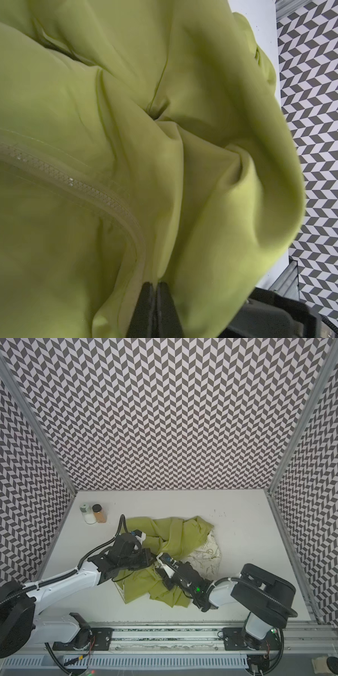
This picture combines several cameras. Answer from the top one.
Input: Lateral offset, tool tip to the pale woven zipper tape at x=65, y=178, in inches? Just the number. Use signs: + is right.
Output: -2.1
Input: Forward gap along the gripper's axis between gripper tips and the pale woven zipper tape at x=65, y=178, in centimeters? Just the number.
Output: 5.1
